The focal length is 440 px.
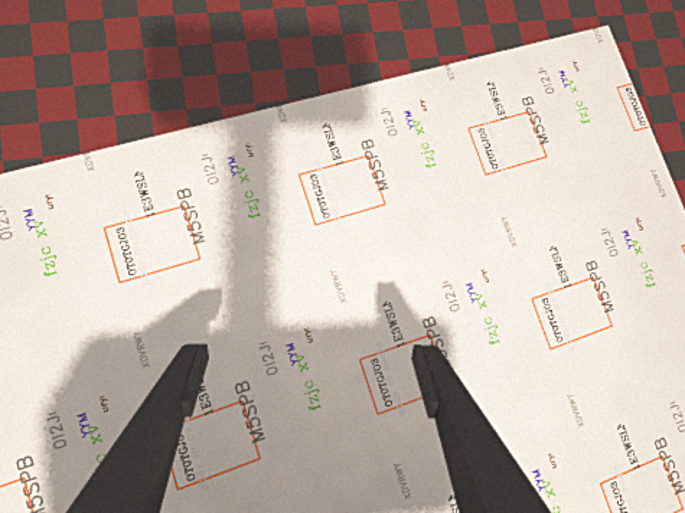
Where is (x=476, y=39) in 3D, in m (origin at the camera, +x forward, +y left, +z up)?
(0.200, -0.059, 0.096)

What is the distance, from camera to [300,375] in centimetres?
16.3

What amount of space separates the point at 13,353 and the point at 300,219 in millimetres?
113

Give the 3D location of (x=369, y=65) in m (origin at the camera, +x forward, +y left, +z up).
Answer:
(0.188, -0.011, 0.081)

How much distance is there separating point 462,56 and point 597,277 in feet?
0.364

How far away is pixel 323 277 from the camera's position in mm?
170

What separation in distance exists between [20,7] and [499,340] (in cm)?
22.9

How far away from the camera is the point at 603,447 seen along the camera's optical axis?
0.183 metres

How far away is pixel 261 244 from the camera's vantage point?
0.167 meters

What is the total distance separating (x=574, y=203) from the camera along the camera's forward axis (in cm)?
19.7

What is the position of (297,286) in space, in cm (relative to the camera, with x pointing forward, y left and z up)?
(16.8, 1.8, -1.2)

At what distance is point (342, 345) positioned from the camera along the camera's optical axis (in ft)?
0.551

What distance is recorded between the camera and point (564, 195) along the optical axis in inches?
7.74

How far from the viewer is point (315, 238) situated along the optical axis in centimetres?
17.2

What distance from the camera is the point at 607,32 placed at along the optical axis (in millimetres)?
214

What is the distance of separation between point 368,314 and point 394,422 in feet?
0.137
